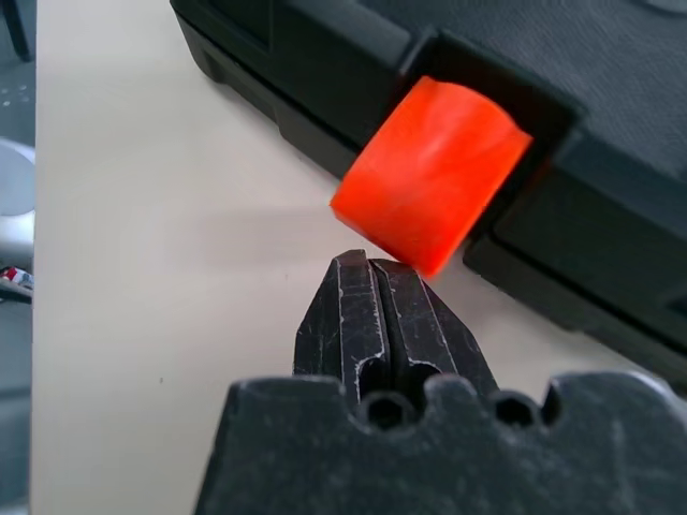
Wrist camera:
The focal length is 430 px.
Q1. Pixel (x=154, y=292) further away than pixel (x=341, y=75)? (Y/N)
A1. Y

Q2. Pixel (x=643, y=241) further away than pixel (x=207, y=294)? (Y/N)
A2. N

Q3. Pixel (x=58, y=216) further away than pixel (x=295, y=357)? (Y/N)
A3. Y

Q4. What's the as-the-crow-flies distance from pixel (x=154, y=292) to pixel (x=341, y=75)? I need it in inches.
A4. Approximately 3.3 inches

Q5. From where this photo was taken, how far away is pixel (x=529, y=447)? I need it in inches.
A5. Approximately 1.8 inches

